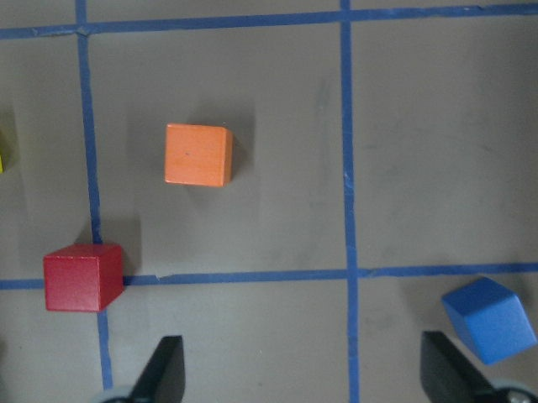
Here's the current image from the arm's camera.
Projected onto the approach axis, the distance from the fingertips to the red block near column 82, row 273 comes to 16.9 cm.
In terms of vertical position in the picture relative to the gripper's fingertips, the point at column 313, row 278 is further up.
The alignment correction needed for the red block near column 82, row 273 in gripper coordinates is 17.2 cm to the left and 2.2 cm down.
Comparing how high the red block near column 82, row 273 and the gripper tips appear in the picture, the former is higher.
